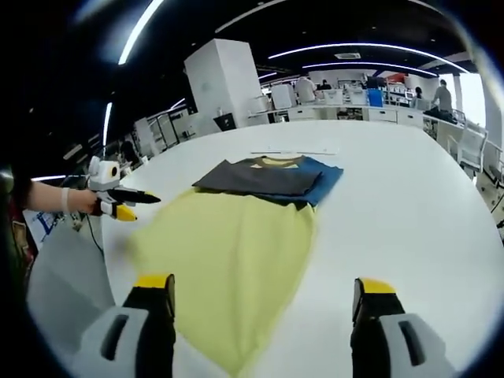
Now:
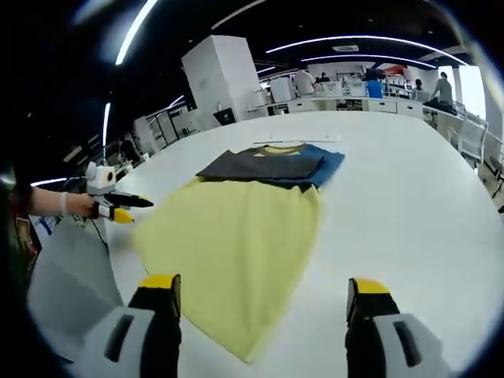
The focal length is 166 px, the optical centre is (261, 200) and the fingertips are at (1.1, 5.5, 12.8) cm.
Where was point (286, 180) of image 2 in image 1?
[281, 197]
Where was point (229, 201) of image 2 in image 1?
[224, 216]
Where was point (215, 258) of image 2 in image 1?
[208, 274]
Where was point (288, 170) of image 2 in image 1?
[284, 186]
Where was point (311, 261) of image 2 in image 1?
[303, 283]
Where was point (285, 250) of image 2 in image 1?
[278, 271]
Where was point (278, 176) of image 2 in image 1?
[274, 192]
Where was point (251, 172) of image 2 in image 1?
[247, 185]
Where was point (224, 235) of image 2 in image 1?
[218, 251]
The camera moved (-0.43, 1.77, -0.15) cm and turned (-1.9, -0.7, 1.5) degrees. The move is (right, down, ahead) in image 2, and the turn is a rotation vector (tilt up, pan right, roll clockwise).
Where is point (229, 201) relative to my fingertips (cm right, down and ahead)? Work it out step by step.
Same point in image 1: (224, 216)
Lens distortion: small
Corrected for the turn = (224, 216) rotated by (1.9, 0.7, -1.5) degrees = (227, 211)
Shift in y = 211 - 201 = 10 px
Pixels from centre = 211 - 200 = 11 px
Depth = (focal length · move down - pixels from centre · move ahead) / shift = (166 · 1.77 - 11 · (-0.15)) / 10 = (293.82 - (-1.65)) / 10 = 295.47 / 10 = 29.5 cm
Right of the camera = (x - centre x) · depth / focal length = (229 - 261) · 29.5 / 166 = -5.7 cm
Down from the camera = (y - centre y) · depth / focal length = (201 - 200) · 29.5 / 166 = 0.2 cm
From the fingertips = (right, down, depth) - fingertips = (-5.7, 0.2, 29.5) - (1.1, 5.5, 12.8) = (-6.8, -5.3, 16.7) cm
If I closed now, would that point be between the fingertips? no
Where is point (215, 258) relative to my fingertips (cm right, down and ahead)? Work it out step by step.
Same point in image 1: (208, 274)
Lens distortion: too large to triangulate
Estimated depth ≈ 19.3 cm
Right of the camera ≈ -5.7 cm
Down from the camera ≈ 7.3 cm
From the fingertips = (right, down, depth) - fingertips = (-5.7, 7.3, 19.3) - (1.1, 5.5, 12.8) = (-6.8, 1.8, 6.5) cm
If I closed now, would that point be between the fingertips? no
